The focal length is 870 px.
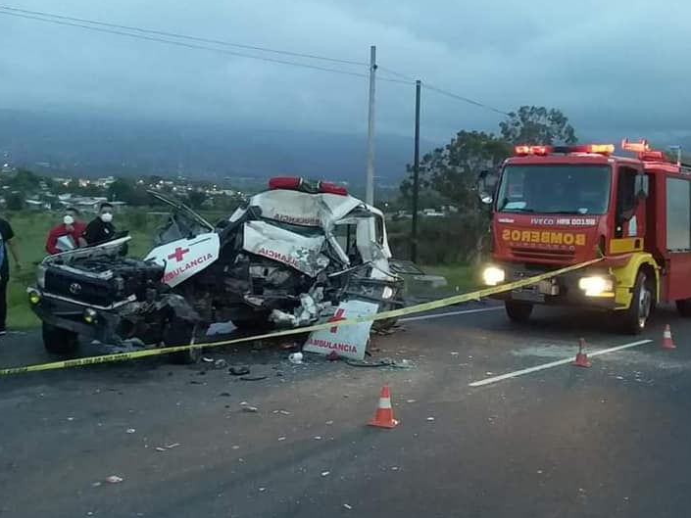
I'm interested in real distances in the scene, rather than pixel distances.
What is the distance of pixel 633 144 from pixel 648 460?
357 inches

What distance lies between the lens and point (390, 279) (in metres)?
11.4

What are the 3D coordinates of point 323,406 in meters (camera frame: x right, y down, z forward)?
(-0.19, 1.33, 7.91)

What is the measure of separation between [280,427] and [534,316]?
8.63 metres

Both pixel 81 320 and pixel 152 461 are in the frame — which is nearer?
pixel 152 461

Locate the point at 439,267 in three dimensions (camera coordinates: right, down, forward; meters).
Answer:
(2.83, 0.26, 26.00)

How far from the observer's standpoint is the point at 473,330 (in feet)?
42.7

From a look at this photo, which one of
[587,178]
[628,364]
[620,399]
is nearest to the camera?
[620,399]

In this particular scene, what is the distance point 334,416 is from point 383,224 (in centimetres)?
507

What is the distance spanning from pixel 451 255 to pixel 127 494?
25380 mm

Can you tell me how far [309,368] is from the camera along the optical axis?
962cm

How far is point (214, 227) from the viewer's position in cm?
1071

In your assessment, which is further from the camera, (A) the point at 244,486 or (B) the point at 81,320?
(B) the point at 81,320

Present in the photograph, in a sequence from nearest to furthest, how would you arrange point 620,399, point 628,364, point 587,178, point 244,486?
point 244,486 → point 620,399 → point 628,364 → point 587,178

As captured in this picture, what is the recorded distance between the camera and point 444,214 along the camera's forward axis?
31508 mm

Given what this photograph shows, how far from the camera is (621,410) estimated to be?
797cm

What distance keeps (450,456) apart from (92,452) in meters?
2.57

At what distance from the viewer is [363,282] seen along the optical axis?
438 inches

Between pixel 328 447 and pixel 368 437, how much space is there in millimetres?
442

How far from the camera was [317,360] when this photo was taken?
10047 mm

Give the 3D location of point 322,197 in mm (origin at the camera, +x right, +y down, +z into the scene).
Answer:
(-296, -818, 11489)

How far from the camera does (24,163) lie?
19471 mm

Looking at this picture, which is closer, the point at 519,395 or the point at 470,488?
the point at 470,488
